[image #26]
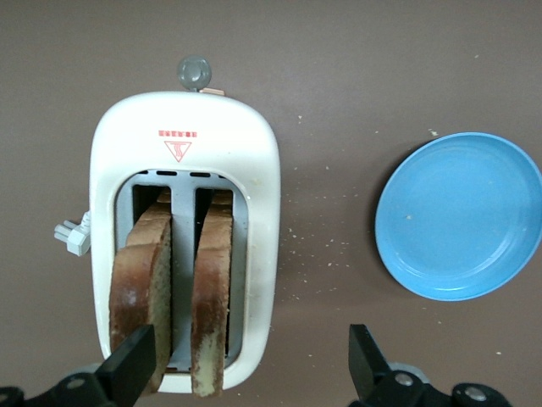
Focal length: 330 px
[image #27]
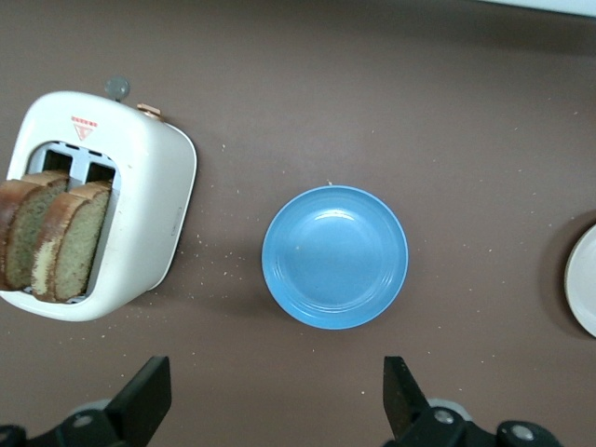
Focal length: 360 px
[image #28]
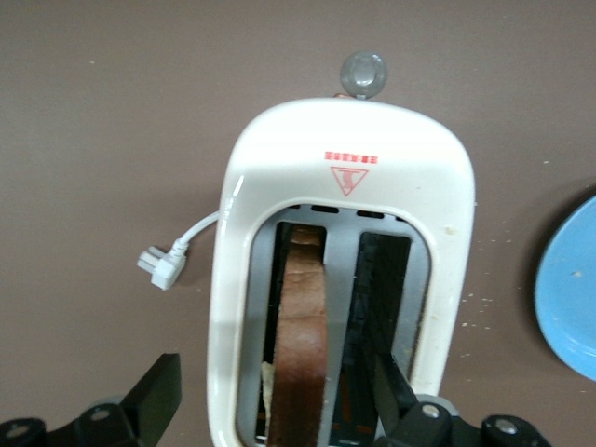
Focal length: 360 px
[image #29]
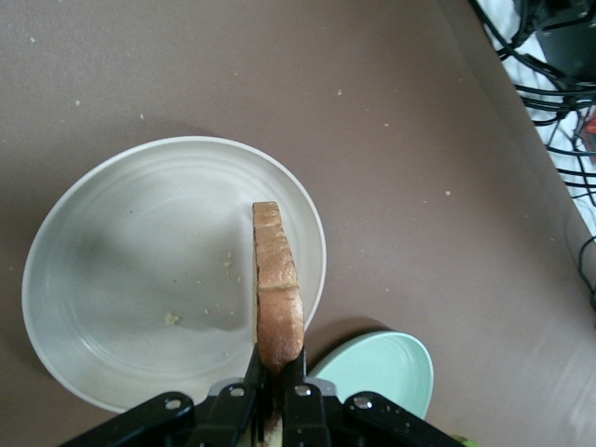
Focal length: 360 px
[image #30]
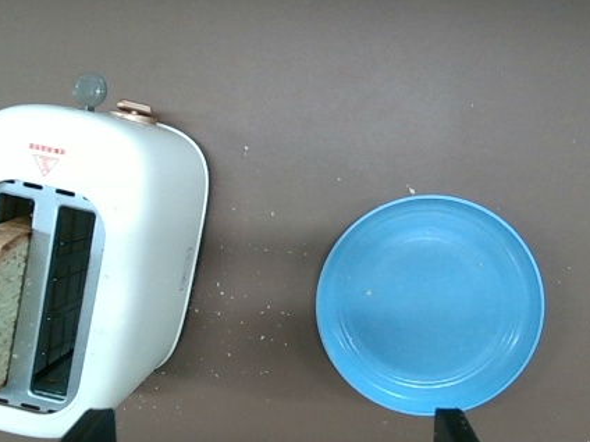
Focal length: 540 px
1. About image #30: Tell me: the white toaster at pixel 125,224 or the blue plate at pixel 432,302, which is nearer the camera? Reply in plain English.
The white toaster.
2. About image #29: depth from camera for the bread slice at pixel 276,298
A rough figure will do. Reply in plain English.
It's 134 mm away.
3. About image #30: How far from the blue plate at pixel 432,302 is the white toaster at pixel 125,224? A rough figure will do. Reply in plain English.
Approximately 282 mm.
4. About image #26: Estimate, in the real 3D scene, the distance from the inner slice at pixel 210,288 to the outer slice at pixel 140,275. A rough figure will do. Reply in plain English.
I get 37 mm.
